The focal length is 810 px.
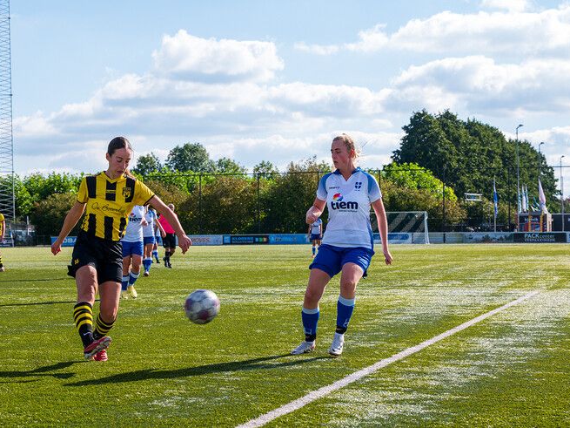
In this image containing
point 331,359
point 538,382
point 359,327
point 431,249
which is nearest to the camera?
point 538,382

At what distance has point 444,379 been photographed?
6357 millimetres

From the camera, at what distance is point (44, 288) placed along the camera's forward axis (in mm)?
16778

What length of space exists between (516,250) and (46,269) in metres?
25.9

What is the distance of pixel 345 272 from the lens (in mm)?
7526

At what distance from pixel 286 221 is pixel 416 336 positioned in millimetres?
66498

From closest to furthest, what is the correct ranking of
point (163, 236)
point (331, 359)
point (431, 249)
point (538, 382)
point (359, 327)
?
point (538, 382) → point (331, 359) → point (359, 327) → point (163, 236) → point (431, 249)

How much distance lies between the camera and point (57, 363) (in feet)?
23.4

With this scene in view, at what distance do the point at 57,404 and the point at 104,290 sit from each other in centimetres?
187

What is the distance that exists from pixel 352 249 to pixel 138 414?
309 centimetres

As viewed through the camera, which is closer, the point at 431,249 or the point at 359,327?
the point at 359,327

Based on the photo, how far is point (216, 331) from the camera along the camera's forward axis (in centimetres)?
933

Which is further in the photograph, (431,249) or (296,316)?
(431,249)

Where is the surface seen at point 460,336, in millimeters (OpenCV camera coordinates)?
(1947, 1350, 8958)

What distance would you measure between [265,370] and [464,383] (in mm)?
1628

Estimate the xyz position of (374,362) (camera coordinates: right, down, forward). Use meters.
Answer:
(0.79, 1.31, 7.16)

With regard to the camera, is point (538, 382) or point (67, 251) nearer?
point (538, 382)

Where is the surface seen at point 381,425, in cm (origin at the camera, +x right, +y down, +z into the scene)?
(58, 128, 487)

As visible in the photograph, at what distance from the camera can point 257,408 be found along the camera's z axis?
17.4 feet

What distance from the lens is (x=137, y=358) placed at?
24.3 ft

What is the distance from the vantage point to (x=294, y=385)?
608cm

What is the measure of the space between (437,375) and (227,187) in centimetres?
7252

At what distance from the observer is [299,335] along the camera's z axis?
9.04 m
